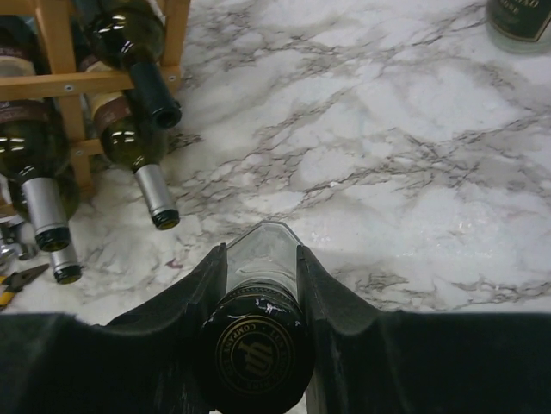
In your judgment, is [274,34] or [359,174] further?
[274,34]

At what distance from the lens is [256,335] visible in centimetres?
8.9

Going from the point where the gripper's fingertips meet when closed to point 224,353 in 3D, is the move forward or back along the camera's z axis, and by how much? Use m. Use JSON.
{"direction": "back", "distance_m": 0.060}

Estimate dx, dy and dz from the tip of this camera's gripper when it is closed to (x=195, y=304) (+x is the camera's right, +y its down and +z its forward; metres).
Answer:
(-0.015, 0.005, -0.062)

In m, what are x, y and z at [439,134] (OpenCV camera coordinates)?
(0.171, -0.079, 0.355)

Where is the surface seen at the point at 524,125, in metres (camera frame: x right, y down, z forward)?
(0.243, -0.083, 0.329)

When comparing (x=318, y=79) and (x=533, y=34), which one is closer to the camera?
(x=533, y=34)

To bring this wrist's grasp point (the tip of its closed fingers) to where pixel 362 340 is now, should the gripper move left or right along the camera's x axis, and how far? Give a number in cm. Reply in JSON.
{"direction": "right", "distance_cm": 1.8}

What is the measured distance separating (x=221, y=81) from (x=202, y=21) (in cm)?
10.8

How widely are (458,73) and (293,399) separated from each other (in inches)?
15.03

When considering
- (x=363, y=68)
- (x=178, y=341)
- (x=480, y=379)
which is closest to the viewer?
(x=480, y=379)

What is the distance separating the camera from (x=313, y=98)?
0.411m

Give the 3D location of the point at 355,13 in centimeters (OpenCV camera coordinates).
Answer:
(9.4, -24.0, 41.0)

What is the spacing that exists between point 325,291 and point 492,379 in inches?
2.58

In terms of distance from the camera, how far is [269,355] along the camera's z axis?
0.290 feet

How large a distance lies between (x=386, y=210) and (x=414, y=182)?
41mm

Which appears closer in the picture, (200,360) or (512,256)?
(200,360)

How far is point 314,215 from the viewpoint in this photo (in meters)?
0.389

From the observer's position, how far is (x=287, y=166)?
1.344ft

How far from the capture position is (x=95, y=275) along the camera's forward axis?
0.487 m

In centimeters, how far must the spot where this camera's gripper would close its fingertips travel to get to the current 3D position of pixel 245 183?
28.4

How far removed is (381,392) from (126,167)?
38.7 centimetres

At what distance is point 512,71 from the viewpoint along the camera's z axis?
1.115ft

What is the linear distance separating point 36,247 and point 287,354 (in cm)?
59.7

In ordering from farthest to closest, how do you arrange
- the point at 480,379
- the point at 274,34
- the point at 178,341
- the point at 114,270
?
the point at 114,270 > the point at 274,34 > the point at 178,341 > the point at 480,379

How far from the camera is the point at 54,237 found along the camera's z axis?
0.307m

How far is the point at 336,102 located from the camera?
0.400m
